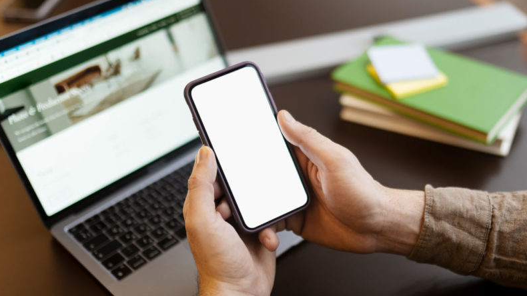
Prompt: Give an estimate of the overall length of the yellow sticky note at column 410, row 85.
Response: It comes to about 8.3 centimetres.

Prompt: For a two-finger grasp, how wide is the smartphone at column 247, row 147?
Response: I'd put it at 5.8 centimetres.

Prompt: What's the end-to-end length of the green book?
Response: 20.2 centimetres end to end.

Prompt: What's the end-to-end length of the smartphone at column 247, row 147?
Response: That's around 13.5 centimetres.

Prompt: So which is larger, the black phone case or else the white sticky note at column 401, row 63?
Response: The black phone case, in real size.

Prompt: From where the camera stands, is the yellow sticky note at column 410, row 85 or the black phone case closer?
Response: The black phone case, it seems.

